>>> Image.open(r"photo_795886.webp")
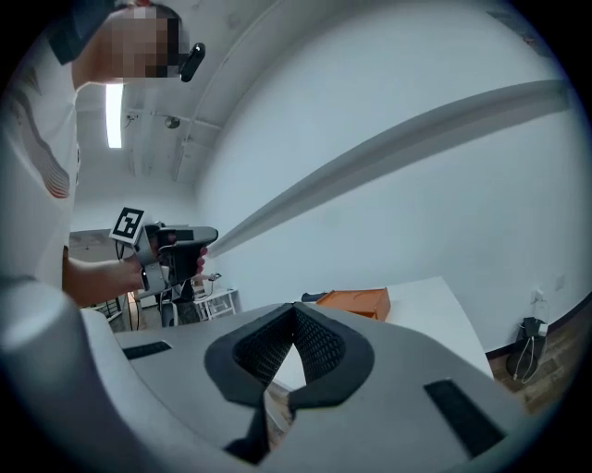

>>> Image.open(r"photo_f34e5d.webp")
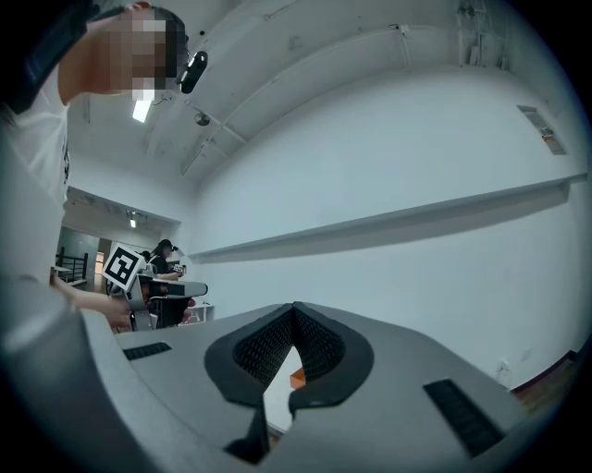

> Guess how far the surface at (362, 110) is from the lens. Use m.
0.90 meters
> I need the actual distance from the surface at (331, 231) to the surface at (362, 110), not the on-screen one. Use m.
1.09 meters
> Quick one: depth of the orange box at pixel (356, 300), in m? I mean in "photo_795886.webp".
0.44 meters
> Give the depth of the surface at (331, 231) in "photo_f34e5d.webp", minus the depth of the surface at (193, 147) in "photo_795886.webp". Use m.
-0.85 meters
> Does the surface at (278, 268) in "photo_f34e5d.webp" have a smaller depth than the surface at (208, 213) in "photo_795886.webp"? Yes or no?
yes
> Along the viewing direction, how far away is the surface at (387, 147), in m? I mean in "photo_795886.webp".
0.64 meters
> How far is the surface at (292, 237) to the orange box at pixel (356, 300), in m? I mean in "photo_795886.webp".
0.77 meters
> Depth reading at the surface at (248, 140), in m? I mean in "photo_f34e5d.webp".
1.85 meters
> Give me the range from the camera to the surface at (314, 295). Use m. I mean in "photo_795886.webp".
0.77 meters
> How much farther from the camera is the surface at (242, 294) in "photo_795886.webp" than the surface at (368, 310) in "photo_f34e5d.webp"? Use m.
1.05 meters
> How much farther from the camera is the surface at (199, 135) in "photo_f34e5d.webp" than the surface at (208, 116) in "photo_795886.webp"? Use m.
0.40 meters
